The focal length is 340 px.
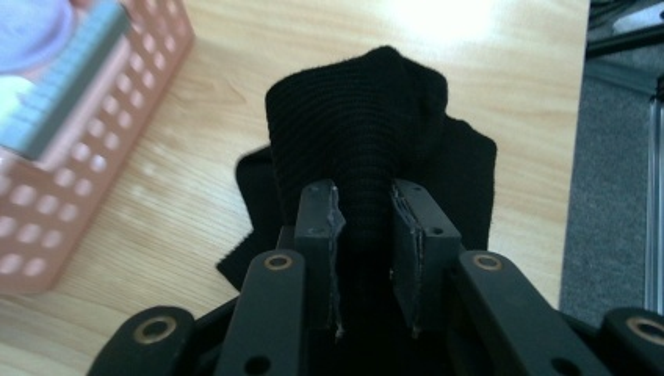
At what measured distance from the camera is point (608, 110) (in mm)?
979

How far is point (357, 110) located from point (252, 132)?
0.143 m

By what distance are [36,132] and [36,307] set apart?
113 millimetres

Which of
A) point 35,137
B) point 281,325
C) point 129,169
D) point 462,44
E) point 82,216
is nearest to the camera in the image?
point 281,325

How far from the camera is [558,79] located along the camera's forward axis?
249 millimetres

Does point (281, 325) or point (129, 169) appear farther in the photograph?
point (129, 169)

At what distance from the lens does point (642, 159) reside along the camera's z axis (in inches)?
36.82

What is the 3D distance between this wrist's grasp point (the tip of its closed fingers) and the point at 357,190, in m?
0.020

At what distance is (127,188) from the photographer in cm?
21.0

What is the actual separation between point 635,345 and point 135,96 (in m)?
0.236

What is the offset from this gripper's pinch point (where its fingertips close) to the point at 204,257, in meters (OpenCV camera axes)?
(-0.083, 0.035, 0.087)

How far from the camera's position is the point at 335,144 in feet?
0.321

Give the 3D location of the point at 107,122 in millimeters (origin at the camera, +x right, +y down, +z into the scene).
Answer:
(-124, -36, 187)

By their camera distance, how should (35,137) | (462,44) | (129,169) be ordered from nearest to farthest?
1. (35,137)
2. (129,169)
3. (462,44)

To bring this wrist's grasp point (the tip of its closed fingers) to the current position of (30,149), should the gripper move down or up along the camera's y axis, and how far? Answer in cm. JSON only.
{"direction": "up", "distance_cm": 2.2}

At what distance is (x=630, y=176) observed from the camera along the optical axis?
36.11 inches

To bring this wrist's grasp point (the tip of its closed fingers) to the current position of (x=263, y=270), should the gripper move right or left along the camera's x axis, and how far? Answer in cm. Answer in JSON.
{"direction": "left", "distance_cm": 2.2}

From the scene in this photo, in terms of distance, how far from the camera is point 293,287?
62 mm

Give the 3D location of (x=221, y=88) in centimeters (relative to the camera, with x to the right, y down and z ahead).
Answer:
(-7.6, -6.9, 23.6)

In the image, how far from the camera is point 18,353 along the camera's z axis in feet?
0.589

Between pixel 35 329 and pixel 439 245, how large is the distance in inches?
8.79

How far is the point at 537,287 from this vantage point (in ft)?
0.661

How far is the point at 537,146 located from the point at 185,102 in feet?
0.794

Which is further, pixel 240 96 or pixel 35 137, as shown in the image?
pixel 240 96

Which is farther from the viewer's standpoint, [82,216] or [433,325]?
[82,216]

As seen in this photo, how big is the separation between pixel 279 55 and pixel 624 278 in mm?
1012

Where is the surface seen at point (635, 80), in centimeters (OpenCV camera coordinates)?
(91.1, -32.1, 101.5)
